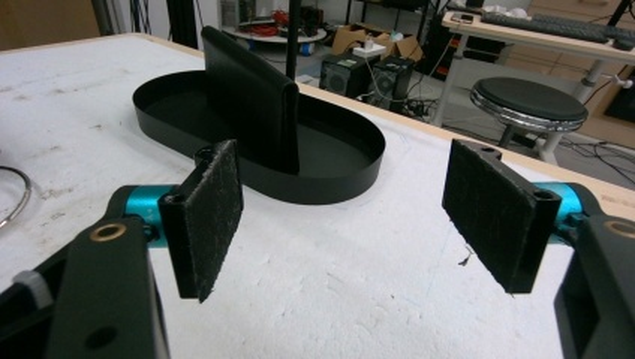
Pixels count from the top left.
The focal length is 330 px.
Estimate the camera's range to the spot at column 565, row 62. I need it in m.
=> 1.792 m
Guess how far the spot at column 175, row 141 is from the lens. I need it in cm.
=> 31.8 cm
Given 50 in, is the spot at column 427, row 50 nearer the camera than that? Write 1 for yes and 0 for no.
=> 0
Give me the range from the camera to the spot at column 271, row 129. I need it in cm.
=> 29.0 cm
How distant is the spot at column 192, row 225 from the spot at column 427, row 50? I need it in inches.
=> 111.6 in
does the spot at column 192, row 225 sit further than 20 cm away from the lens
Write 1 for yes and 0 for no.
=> 0
